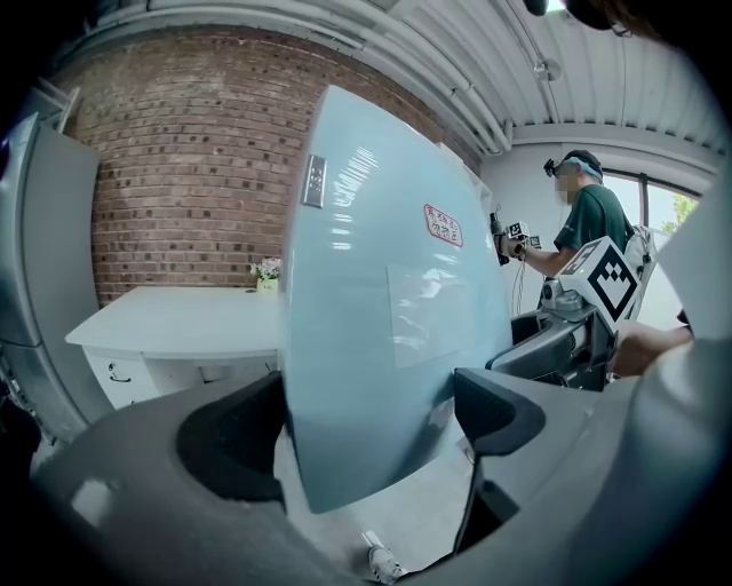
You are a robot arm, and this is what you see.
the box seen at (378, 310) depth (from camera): 6.7 centimeters
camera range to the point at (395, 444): 6.0 centimeters
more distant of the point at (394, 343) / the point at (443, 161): the point at (443, 161)
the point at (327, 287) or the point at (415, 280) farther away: the point at (415, 280)
